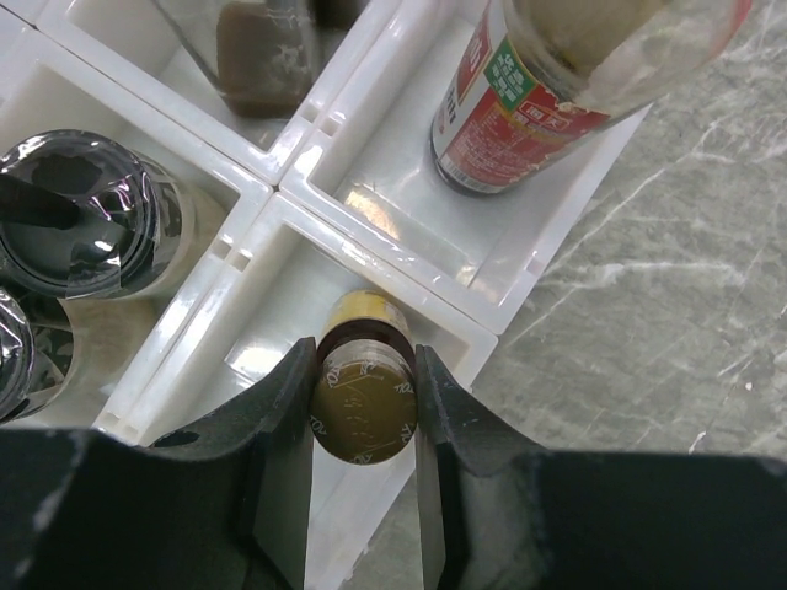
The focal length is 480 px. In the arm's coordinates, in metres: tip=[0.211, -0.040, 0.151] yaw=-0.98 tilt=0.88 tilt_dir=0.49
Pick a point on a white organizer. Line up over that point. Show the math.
White organizer: at (364, 175)
Where the gripper would land: (372, 355)
Gap right in the image ≈ 0.005 m
Gap up in the image ≈ 0.090 m
Image right, in the arm's axes = (cos(yaw), sin(yaw)) = (cos(-0.98), sin(-0.98)) = (0.557, -0.830)
Image up, in the arm's axes = (-sin(yaw), cos(yaw)) = (0.830, 0.557)
Move = gap right * image right + gap up * image up = 0.005 * (0.557, -0.830) + 0.090 * (0.830, 0.557) = (0.077, 0.046) m
New position = tip + move = (0.211, -0.040) + (0.077, 0.046) = (0.288, 0.006) m
Length of the move = sqrt(0.077^2 + 0.046^2) = 0.090 m
Lined up before moving (within 0.02 m)? 0.090 >= 0.02, so no
